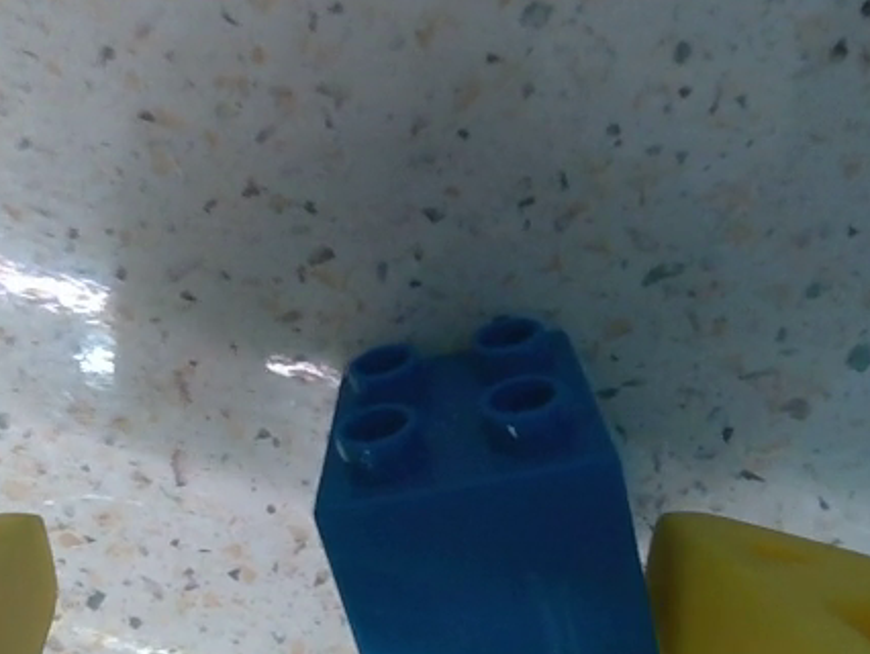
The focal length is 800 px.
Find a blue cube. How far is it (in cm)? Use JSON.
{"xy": [476, 522], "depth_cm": 8.0}
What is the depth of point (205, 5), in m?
0.099
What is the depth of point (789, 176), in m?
0.098
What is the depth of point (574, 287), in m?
0.105
